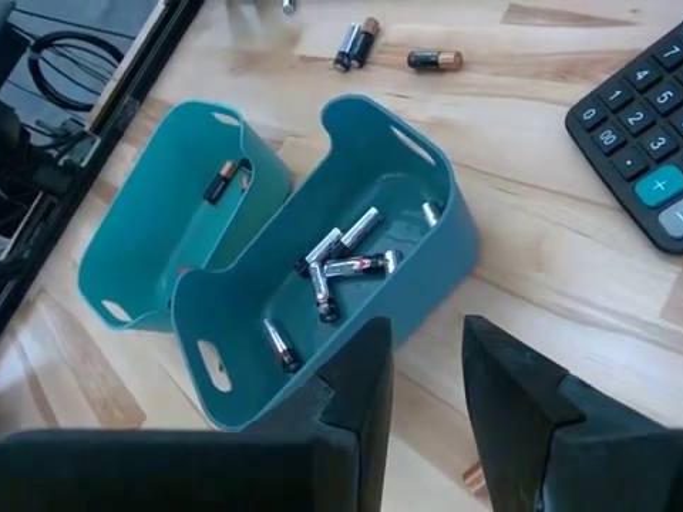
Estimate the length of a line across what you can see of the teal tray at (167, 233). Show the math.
True size ≈ 20.8 cm
Opposite edges: (95, 310), (250, 129)
Apparent size = √((250 − 95)² + (310 − 129)²) = 238 px
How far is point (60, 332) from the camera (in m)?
0.577
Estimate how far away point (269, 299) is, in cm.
37.8
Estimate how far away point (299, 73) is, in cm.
49.6
